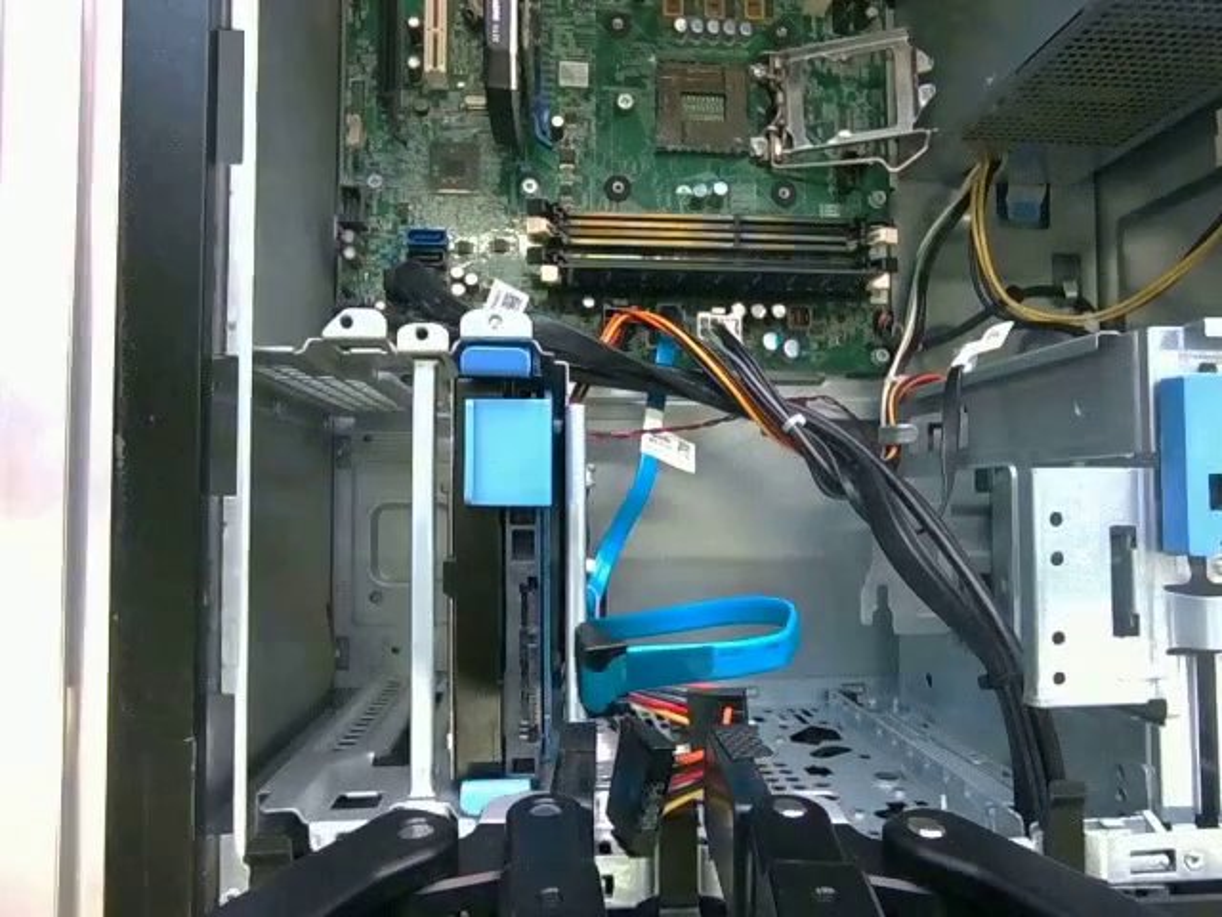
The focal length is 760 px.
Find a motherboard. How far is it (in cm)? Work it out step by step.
Pixel: (566, 151)
Edge pixels: (340, 188), (890, 188)
Apparent span = 890 - 340 = 550 px
True span ≈ 24.2 cm
Distance = focal length × true span / apparent span = 760 × 24.2 / 550 = 33.4 cm
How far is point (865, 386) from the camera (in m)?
0.350
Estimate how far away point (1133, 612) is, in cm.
19.3
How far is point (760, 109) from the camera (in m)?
0.340
